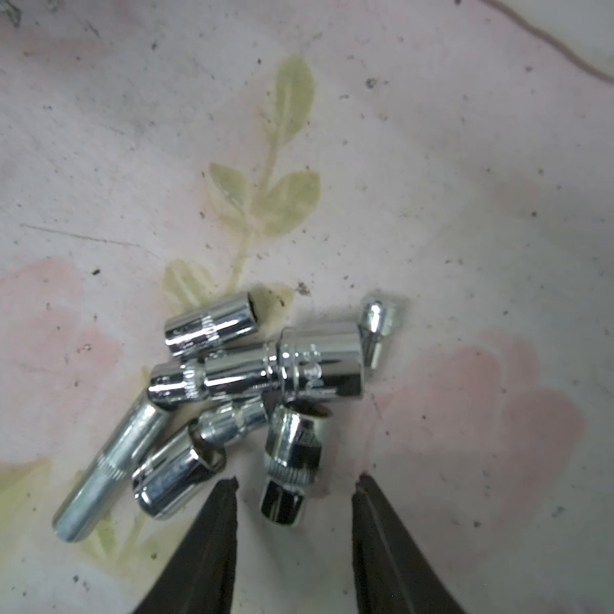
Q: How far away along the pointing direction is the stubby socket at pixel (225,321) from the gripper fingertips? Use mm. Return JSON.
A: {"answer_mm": 22}
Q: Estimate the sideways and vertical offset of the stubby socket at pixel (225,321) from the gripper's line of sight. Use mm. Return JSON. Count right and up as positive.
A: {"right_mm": -19, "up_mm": 40}
